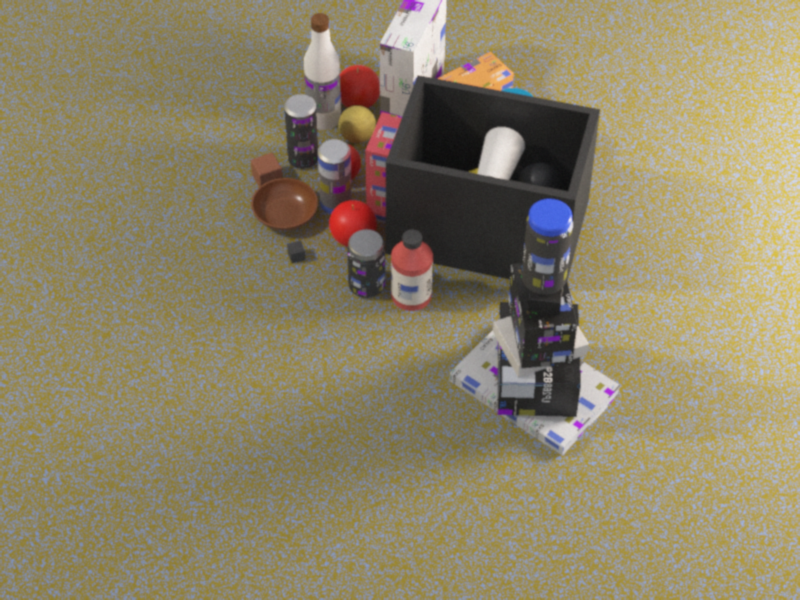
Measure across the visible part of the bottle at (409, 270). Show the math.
Real size ~ 6.1 cm
Edges: (392, 270), (431, 270)
Apparent size = 431 - 392 = 39 px
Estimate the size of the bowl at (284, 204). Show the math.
Real size ~ 11.0 cm
Edges: (251, 204), (317, 204)
Apparent size = 317 - 251 = 66 px
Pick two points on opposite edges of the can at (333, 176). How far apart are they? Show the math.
Real size ~ 5.1 cm
Edges: (319, 177), (350, 176)
Apparent size = sqrt((350 - 319)**2 + (177 - 176)**2) = 31 px
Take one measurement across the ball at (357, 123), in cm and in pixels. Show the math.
Real size ~ 6.1 cm
Edges: (357, 106), (357, 142)
Apparent size = 142 - 106 = 36 px
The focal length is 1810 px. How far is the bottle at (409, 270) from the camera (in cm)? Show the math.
Distance from the camera = focal length * real size / apparent size = 1810 * 6.1 / 39 = 283.1 cm
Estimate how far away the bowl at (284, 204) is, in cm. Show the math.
Distance from the camera = focal length * real size / apparent size = 1810 * 11.0 / 66 = 301.7 cm
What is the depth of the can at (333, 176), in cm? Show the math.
Distance from the camera = focal length * real size / apparent size = 1810 * 5.1 / 31 = 297.8 cm
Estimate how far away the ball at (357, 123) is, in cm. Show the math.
Distance from the camera = focal length * real size / apparent size = 1810 * 6.1 / 36 = 306.7 cm
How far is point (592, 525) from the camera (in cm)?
264.7
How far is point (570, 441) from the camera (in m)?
2.727
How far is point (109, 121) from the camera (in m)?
3.157
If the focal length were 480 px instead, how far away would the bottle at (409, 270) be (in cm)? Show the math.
Distance from the camera = focal length * real size / apparent size = 480 * 6.1 / 39 = 75.1 cm
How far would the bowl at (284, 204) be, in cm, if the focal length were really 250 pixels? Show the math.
Distance from the camera = focal length * real size / apparent size = 250 * 11.0 / 66 = 41.7 cm
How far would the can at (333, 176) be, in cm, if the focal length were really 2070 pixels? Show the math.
Distance from the camera = focal length * real size / apparent size = 2070 * 5.1 / 31 = 340.5 cm
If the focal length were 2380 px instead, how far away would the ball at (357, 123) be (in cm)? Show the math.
Distance from the camera = focal length * real size / apparent size = 2380 * 6.1 / 36 = 403.3 cm
